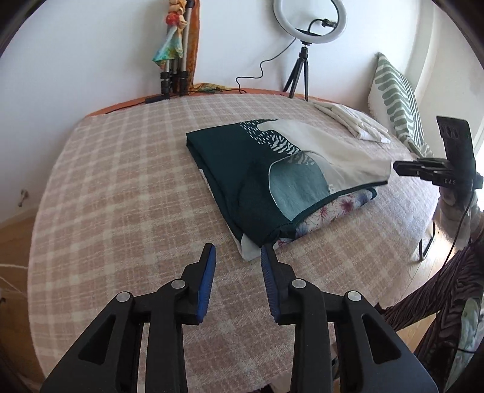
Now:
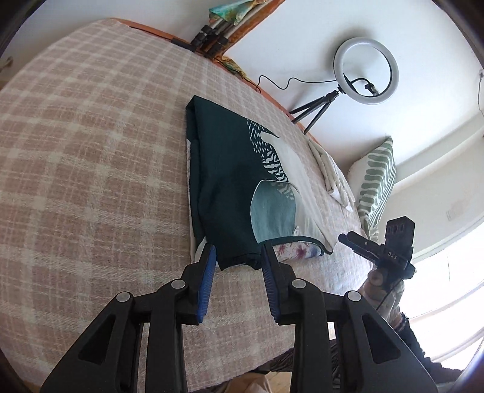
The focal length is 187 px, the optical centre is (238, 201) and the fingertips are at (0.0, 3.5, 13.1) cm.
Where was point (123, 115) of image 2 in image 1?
[142, 180]
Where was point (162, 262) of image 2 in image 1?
[218, 269]
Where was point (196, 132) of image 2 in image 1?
[202, 160]
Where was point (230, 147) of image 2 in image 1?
[235, 154]
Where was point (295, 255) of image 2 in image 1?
[341, 211]
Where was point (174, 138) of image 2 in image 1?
[189, 174]
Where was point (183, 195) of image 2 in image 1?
[215, 211]
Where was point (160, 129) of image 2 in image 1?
[175, 173]
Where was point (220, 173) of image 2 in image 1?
[236, 178]
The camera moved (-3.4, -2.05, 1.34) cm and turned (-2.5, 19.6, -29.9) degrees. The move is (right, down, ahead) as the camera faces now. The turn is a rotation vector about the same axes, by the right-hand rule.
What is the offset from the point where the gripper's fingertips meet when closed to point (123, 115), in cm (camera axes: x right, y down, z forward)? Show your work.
Match in image 1: (142, 180)
Lens distortion: too large to triangulate
Depth by eye ≈ 13.9 cm
Right of the camera ≈ -10.9 cm
Down from the camera ≈ -8.2 cm
Offset = (right, down, depth) − fingertips = (-10.9, -8.2, 13.9) − (0.0, 3.5, 13.1) = (-10.9, -11.7, 0.8) cm
Between the fingers? no
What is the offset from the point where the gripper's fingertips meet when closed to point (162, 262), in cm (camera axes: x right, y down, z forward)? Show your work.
Match in image 1: (218, 269)
Lens distortion: too large to triangulate
Depth by eye ≈ 11.7 cm
Right of the camera ≈ -5.3 cm
Down from the camera ≈ 4.3 cm
Offset = (right, down, depth) − fingertips = (-5.3, 4.3, 11.7) − (0.0, 3.5, 13.1) = (-5.3, 0.8, -1.4) cm
Between the fingers? no
